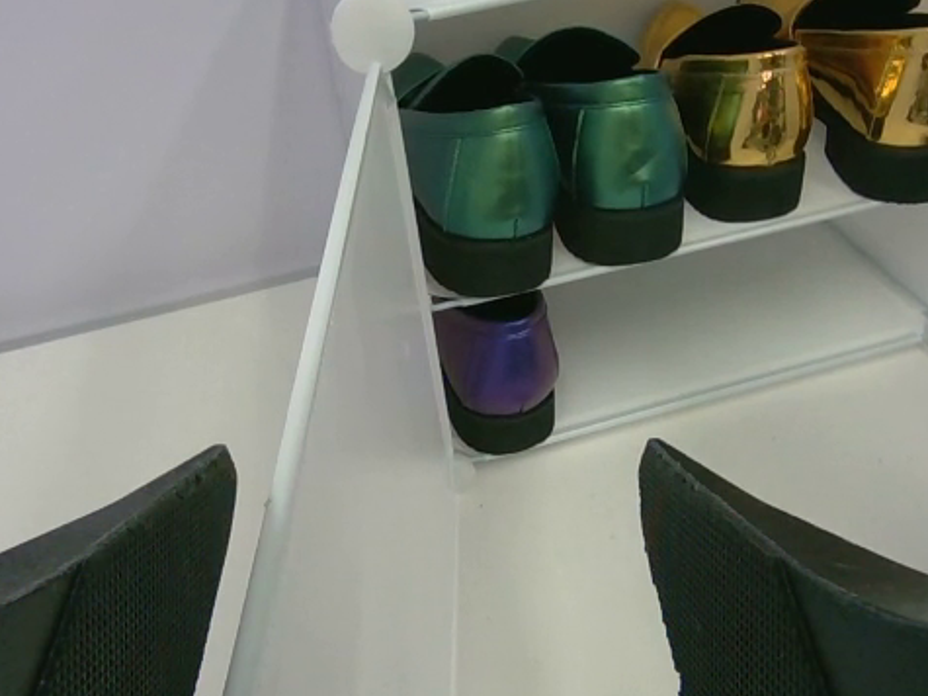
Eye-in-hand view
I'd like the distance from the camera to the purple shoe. 19.5 inches.
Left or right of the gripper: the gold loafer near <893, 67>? Right.
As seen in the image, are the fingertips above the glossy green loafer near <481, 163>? No.
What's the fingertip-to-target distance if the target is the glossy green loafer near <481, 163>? 11.4 inches.
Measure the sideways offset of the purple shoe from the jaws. 1.6 inches right.
